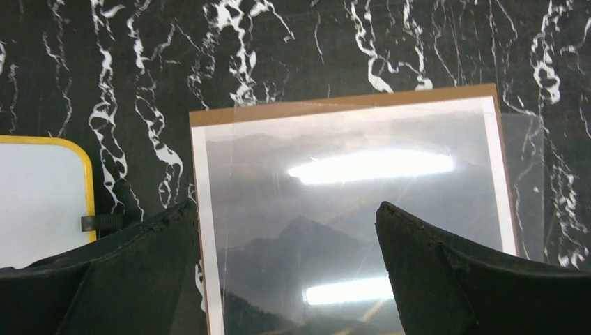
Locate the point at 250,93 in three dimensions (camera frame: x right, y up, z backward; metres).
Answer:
(-0.039, 0.076, -0.298)

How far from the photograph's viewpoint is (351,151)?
292 millimetres

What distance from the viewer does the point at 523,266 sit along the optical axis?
7.0 cm

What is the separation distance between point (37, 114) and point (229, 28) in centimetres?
20.9

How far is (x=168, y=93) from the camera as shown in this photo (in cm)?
29.8

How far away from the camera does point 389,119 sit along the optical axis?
294mm

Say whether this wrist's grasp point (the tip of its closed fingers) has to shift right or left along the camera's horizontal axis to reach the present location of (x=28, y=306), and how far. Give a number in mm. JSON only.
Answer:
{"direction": "left", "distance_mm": 45}

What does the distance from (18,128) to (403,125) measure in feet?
1.245

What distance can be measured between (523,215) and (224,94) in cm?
31.8

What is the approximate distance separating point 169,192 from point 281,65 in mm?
166

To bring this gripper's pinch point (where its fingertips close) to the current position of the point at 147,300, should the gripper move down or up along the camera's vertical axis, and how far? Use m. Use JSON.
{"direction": "down", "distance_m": 0.025}

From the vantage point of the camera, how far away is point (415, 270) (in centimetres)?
10.4

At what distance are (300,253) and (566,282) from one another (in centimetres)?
24.9

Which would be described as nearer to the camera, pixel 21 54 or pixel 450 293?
pixel 450 293

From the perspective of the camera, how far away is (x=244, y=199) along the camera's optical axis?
11.35 inches

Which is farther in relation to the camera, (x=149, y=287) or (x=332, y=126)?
(x=332, y=126)

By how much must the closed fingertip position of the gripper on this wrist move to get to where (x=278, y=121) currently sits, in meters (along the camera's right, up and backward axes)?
(-0.009, 0.065, -0.144)

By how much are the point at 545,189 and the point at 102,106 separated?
1.467 ft

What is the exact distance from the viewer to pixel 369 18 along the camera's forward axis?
0.997 ft

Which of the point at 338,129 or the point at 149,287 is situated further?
the point at 338,129

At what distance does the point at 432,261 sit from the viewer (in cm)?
9.2

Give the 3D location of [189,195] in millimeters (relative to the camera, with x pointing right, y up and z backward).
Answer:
(-97, -24, -291)

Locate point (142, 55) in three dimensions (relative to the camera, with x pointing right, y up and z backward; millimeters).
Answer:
(-148, 115, -300)

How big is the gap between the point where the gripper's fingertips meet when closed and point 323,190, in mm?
145

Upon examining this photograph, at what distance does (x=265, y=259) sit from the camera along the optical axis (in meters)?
0.286
